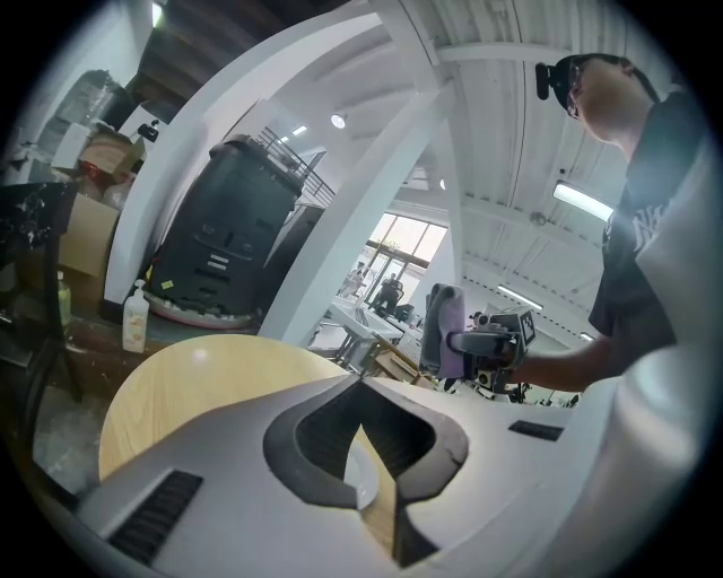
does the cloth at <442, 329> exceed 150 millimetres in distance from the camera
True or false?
True

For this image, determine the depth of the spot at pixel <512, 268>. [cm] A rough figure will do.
Estimated at 289 centimetres.

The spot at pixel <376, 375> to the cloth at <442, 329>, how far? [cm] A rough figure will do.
It's about 74 centimetres.

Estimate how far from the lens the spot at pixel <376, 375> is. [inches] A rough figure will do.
Approximately 33 inches.

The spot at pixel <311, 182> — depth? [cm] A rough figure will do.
Close to 525 centimetres.

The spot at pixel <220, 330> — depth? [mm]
About 802 millimetres from the camera.

